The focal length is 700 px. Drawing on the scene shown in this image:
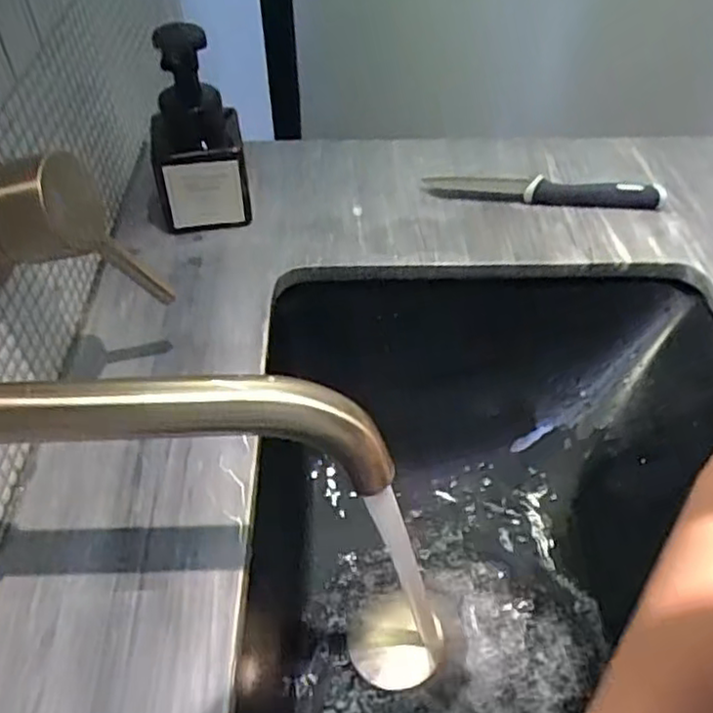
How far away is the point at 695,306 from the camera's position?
21.00 inches

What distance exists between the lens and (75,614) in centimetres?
33.9

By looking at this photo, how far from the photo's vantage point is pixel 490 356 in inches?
21.69

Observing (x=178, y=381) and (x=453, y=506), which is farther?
(x=453, y=506)

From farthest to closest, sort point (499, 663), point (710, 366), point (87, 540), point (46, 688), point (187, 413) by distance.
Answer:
point (710, 366), point (499, 663), point (87, 540), point (46, 688), point (187, 413)

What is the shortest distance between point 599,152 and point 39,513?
0.561m

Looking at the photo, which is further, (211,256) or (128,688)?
(211,256)

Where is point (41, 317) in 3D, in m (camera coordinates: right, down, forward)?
(-0.189, -0.023, 0.418)

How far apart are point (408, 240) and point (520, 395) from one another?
0.495 ft

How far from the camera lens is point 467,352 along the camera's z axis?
1.800 ft

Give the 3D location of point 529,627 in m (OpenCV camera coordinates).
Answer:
(0.117, 0.183, 0.470)

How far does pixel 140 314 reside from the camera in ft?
1.552

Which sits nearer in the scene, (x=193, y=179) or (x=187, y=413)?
(x=187, y=413)

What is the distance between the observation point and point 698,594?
0.996 ft

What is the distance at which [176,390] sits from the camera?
257mm

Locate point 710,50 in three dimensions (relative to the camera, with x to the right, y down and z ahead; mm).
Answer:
(491, -424, 964)

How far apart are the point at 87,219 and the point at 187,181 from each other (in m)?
0.176

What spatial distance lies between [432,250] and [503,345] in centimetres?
9.5

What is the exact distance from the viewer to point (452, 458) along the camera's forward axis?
549 mm

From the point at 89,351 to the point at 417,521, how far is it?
0.268 meters

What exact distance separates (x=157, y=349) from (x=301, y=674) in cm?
23.7

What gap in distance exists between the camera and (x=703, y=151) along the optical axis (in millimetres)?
655

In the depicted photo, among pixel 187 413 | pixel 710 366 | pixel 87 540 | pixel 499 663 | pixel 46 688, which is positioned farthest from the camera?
pixel 710 366
